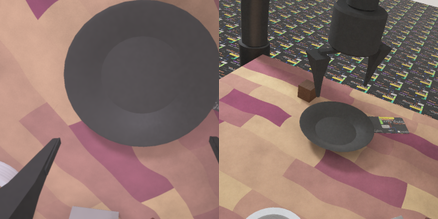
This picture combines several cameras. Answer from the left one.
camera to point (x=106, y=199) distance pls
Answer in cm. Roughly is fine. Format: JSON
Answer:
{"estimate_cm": 35}
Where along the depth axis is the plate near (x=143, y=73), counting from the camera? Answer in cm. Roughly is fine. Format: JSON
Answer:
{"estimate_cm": 24}
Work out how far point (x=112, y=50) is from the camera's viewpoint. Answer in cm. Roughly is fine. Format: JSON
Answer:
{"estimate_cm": 24}
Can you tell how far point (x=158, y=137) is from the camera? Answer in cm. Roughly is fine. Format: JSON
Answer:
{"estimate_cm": 27}
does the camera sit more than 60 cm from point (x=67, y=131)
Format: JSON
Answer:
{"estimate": false}
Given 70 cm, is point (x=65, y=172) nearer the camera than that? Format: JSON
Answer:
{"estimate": true}
